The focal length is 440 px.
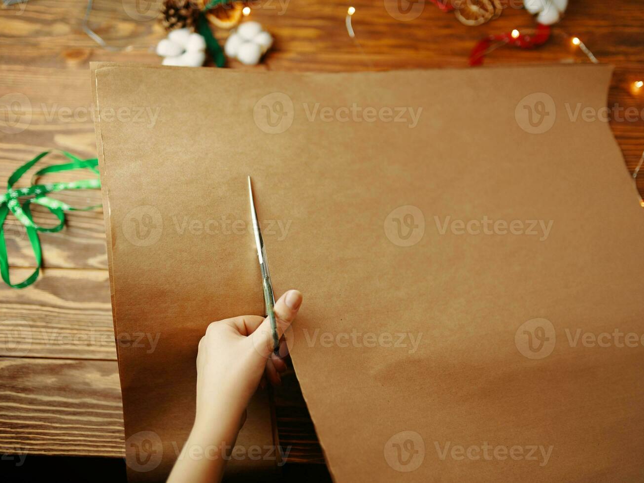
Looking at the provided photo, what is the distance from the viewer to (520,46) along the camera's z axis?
83 centimetres

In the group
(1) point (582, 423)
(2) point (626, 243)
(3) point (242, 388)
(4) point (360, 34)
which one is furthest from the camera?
(4) point (360, 34)

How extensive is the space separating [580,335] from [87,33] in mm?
950

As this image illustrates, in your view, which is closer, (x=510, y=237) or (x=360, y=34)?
(x=510, y=237)

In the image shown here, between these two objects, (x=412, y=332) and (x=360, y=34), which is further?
(x=360, y=34)

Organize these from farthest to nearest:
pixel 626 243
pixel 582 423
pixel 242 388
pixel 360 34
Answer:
pixel 360 34, pixel 626 243, pixel 582 423, pixel 242 388

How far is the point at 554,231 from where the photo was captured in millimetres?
682

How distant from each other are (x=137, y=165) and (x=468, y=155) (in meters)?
0.50

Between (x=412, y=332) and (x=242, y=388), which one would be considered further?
(x=412, y=332)

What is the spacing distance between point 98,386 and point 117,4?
26.6 inches

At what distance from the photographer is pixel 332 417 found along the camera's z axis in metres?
0.53

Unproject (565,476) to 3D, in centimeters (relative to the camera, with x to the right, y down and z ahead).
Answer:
(31, 30, 56)

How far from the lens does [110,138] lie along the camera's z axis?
589mm

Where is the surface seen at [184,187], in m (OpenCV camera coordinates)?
(-0.19, -0.07, 0.59)

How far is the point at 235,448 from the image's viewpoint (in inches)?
22.8

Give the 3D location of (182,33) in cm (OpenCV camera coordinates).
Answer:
(-25, -37, 76)

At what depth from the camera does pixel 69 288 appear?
2.15 feet

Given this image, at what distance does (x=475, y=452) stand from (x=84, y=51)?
883 millimetres

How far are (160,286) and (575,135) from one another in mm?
699

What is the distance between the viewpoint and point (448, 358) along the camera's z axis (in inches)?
23.1

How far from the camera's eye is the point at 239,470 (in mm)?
583

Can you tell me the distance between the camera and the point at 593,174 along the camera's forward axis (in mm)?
725

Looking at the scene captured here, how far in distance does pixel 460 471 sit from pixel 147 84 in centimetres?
66
